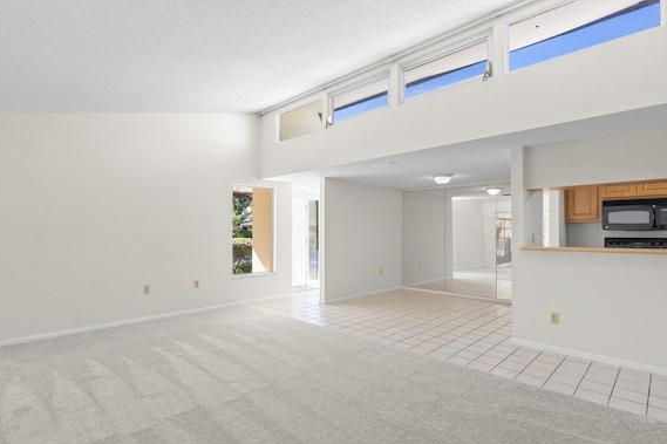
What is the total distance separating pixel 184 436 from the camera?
7.18 feet

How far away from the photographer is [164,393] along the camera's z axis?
111 inches

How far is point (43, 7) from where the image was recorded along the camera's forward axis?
2.22m

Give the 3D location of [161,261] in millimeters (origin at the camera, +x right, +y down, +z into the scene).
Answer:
(-2521, 590, 5335)

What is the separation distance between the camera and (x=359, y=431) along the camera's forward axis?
2.19 m

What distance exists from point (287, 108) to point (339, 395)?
184 inches

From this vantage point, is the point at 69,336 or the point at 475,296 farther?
the point at 475,296

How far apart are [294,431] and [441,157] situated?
3438 millimetres

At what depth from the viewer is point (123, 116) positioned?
200 inches

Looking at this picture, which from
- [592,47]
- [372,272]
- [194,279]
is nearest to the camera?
[592,47]

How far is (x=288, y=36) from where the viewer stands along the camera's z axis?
3.28 metres

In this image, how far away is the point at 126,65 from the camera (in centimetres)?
323

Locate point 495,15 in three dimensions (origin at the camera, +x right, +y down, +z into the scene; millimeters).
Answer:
(1547, -1965, 3380)

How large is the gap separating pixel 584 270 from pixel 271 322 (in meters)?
3.76

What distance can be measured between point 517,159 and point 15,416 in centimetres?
481

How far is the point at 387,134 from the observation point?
14.2 ft

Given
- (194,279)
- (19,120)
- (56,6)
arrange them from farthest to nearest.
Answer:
(194,279)
(19,120)
(56,6)

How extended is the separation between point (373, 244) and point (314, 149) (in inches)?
97.7

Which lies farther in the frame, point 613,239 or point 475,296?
point 475,296

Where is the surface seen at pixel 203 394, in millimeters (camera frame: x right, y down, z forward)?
(-999, 1330, 2764)

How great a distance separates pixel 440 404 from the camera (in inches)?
98.6

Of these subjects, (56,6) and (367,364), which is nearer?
(56,6)

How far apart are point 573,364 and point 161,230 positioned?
211 inches
